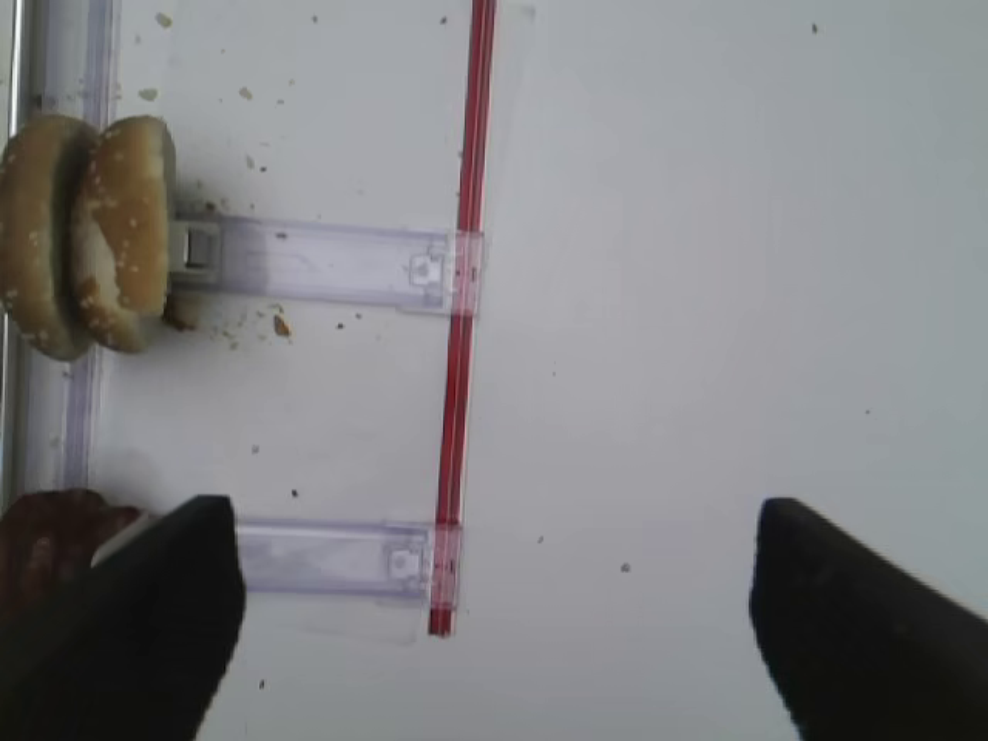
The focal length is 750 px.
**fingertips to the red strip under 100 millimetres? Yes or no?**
No.

